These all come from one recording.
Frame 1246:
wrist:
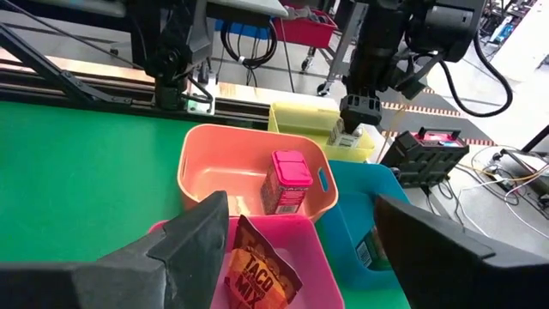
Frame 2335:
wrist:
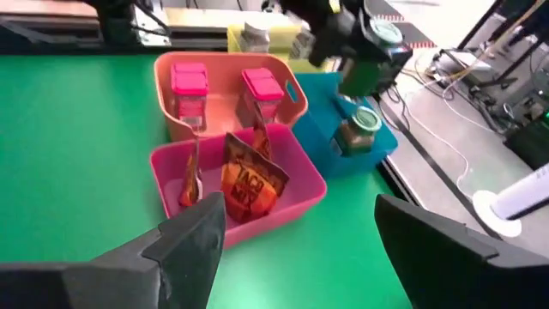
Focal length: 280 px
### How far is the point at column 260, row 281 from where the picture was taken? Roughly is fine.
323 mm

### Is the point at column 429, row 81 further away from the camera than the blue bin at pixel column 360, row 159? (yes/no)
yes

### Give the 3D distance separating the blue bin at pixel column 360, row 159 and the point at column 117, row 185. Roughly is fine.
334 mm

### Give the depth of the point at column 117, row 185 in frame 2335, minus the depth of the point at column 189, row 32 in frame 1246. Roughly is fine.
-87 mm

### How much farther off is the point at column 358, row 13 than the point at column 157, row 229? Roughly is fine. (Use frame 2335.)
295 mm

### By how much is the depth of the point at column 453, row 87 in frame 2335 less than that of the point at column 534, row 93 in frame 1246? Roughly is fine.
1680 mm

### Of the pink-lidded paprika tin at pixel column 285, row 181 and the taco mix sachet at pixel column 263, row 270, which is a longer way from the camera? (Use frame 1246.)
the pink-lidded paprika tin

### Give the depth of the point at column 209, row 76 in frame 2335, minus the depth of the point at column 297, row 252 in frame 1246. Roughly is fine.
100 mm

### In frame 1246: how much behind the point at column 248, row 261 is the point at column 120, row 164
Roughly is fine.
152 mm

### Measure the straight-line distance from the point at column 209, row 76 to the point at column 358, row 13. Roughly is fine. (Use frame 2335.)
246 mm

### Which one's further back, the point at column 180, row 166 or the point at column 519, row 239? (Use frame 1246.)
the point at column 519, row 239

